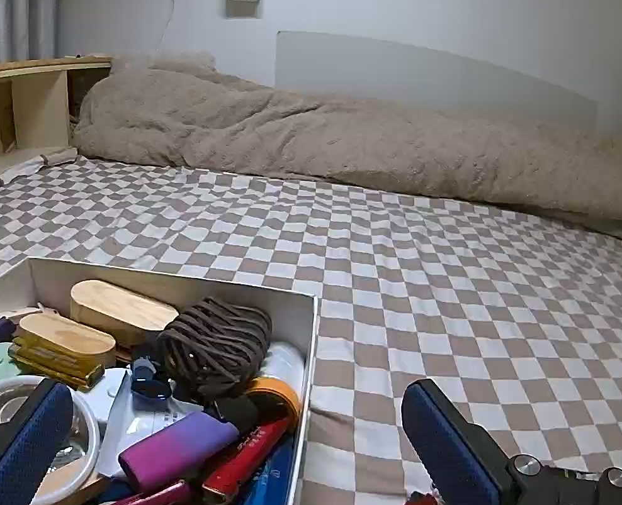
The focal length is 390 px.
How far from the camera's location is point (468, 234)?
2.466 feet

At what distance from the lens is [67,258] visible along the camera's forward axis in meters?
0.504

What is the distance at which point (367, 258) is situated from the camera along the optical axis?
0.601 m

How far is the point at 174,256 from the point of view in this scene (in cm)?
54.9

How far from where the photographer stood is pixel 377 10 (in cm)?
105.7

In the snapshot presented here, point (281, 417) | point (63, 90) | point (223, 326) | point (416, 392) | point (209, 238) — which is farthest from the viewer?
point (63, 90)

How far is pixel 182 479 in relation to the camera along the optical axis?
0.147 m

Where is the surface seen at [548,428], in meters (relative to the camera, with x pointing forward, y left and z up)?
(0.307, -0.246, -0.166)

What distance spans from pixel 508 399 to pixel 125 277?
0.387 m

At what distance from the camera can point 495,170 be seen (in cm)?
87.5

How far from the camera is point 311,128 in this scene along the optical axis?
987 mm

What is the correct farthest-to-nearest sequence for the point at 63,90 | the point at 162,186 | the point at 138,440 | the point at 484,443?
the point at 63,90
the point at 162,186
the point at 138,440
the point at 484,443

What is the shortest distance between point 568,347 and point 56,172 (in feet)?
3.639

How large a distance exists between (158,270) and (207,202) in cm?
27.0

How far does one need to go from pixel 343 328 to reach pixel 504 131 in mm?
804

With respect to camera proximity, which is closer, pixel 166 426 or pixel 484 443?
pixel 484 443

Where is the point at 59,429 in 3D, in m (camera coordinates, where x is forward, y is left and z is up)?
(0.084, 0.069, -0.050)

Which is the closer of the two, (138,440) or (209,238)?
(138,440)

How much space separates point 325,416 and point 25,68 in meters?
1.045

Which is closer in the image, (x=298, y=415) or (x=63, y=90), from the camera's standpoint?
(x=298, y=415)

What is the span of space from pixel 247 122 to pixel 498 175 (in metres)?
0.665

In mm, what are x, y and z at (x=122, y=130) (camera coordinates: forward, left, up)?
(943, 505, 346)

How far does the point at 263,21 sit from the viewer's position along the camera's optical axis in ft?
3.632
